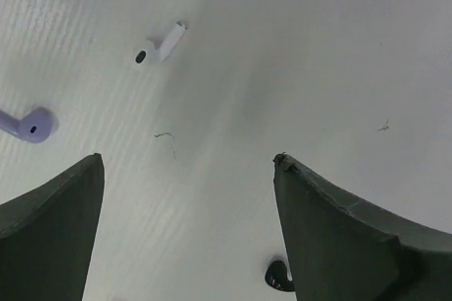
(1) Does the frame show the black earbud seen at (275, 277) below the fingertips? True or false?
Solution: True.
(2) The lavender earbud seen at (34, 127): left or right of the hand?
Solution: Left.
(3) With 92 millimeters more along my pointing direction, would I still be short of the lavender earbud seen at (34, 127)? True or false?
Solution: False.
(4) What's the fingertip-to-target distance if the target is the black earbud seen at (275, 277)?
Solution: 126 millimeters.
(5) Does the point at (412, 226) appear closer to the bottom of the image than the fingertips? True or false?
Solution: True.
